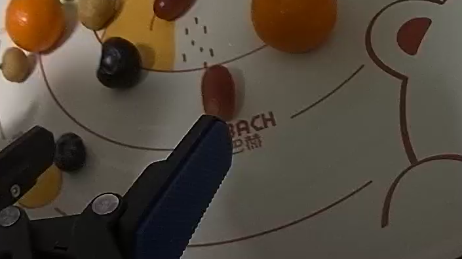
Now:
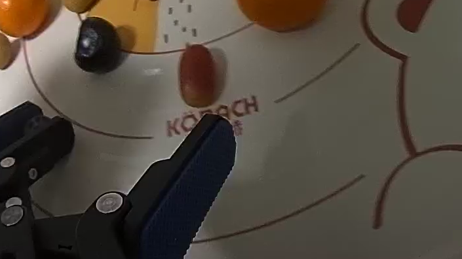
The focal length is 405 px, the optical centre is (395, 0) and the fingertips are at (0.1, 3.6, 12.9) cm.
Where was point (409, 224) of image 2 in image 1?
[410, 224]
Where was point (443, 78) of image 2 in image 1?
[439, 96]
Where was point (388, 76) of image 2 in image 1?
[391, 94]
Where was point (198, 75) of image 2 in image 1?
[220, 94]
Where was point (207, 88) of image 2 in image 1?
[228, 105]
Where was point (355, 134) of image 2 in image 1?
[362, 145]
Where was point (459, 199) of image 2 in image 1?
[453, 201]
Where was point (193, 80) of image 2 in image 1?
[216, 99]
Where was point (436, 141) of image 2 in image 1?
[433, 151]
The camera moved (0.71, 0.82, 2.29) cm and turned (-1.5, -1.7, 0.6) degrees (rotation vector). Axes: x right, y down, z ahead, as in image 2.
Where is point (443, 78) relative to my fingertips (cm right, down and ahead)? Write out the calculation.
In image 1: (439, 96)
Lens distortion: small
Corrected for the turn = (439, 96) rotated by (1.5, 1.7, -0.6) degrees = (452, 85)
Disparity in x = 452 - 443 = 9 px, too small to triangulate
Depth by eye ≈ 17.5 cm
Right of the camera = (x - centre x) · depth / focal length = (443 - 395) · 17.5 / 405 = 2.1 cm
Down from the camera = (y - centre y) · depth / focal length = (78 - 0) · 17.5 / 405 = 3.4 cm
From the fingertips = (right, down, depth) - fingertips = (2.1, 3.4, 17.5) - (0.1, 3.6, 12.9) = (2.0, -0.2, 4.6) cm
Would closing now pinch that exact spot? no
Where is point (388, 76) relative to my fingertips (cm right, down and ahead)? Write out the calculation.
In image 1: (391, 94)
Lens distortion: small
Corrected for the turn = (391, 94) rotated by (1.5, 1.7, -0.6) degrees = (404, 83)
Disparity in x = 404 - 388 = 16 px
Pixels from centre = 404 - 395 = 9 px
Depth = (focal length · move right - pixels from centre · move ahead) / disparity = (405 · 0.71 - 9 · 2.29) / 16 = (287.55 - 20.61) / 16 = 266.94 / 16 = 16.7 cm
Right of the camera = (x - centre x) · depth / focal length = (388 - 395) · 16.7 / 405 = -0.3 cm
Down from the camera = (y - centre y) · depth / focal length = (76 - 0) · 16.7 / 405 = 3.1 cm
From the fingertips = (right, down, depth) - fingertips = (-0.3, 3.1, 16.7) - (0.1, 3.6, 12.9) = (-0.4, -0.5, 3.8) cm
Would closing now pinch that exact spot? no
